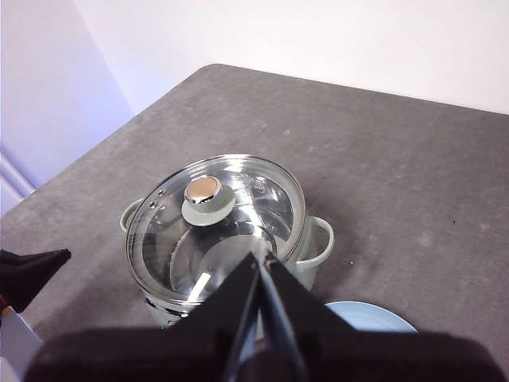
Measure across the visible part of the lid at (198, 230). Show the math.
True size: about 23.7 cm
Edges: (130, 263), (297, 184)
Apparent size = sqrt((297 - 130)^2 + (263 - 184)^2) = 185 px
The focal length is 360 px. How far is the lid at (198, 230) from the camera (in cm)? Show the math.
Depth = focal length * true size / apparent size = 360 * 23.7 / 185 = 46.1 cm
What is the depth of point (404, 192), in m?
0.601
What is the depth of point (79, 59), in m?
1.451
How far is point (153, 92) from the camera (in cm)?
147.4
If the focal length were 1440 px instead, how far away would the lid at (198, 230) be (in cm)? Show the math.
Depth = focal length * true size / apparent size = 1440 * 23.7 / 185 = 184.5 cm
